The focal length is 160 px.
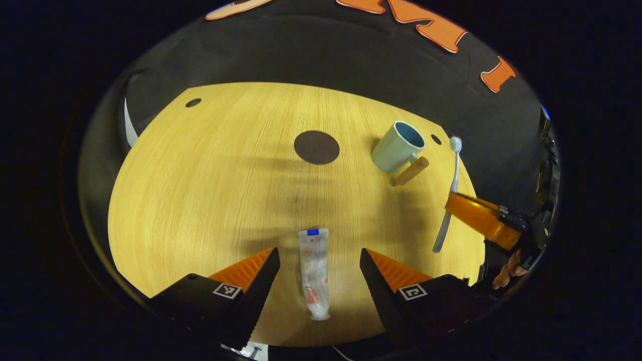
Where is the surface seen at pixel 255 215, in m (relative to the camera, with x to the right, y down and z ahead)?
(-0.097, 0.055, 0.223)

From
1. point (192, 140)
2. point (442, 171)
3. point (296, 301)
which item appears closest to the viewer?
point (296, 301)

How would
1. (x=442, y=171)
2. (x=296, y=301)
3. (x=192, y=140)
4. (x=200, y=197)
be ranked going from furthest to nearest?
(x=442, y=171), (x=192, y=140), (x=200, y=197), (x=296, y=301)

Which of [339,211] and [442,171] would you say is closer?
[339,211]

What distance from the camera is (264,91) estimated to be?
0.37 metres

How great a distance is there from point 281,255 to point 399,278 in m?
0.17

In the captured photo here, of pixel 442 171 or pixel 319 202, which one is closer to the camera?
pixel 319 202

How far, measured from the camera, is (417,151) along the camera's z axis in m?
0.26

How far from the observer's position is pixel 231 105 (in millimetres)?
319

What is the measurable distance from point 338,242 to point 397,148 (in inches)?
8.49

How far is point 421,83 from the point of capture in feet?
1.15

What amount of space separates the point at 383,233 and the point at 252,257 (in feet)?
0.72

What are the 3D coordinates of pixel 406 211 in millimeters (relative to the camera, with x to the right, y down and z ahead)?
(174, 65, 288)

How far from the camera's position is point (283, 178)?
0.26 metres

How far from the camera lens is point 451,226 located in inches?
11.95

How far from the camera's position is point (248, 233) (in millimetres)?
207

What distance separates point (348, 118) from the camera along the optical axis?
38.6 centimetres

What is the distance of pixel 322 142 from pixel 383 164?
0.14m

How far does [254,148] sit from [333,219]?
204mm

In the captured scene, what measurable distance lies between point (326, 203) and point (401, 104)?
513 mm

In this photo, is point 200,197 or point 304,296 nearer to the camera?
point 304,296

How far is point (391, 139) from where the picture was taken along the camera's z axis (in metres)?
0.27

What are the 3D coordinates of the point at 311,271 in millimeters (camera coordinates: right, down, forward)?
(-12, 137, 189)
